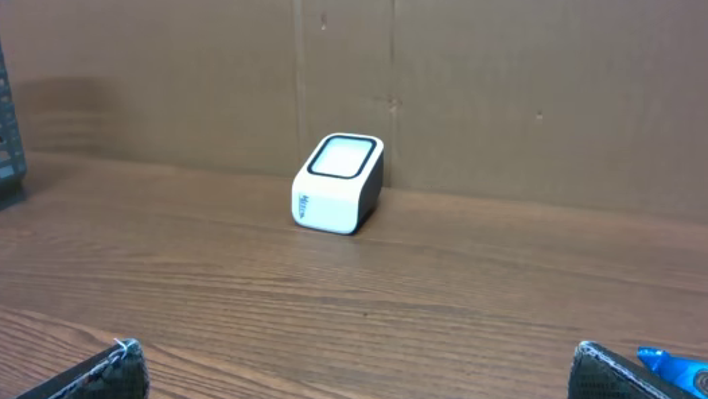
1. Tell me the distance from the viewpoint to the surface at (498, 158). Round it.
60 cm
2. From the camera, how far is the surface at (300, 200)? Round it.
54 cm
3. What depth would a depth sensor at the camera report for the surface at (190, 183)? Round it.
69 cm
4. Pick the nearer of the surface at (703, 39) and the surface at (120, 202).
the surface at (703, 39)
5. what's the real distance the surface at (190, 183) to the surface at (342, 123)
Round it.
26 cm
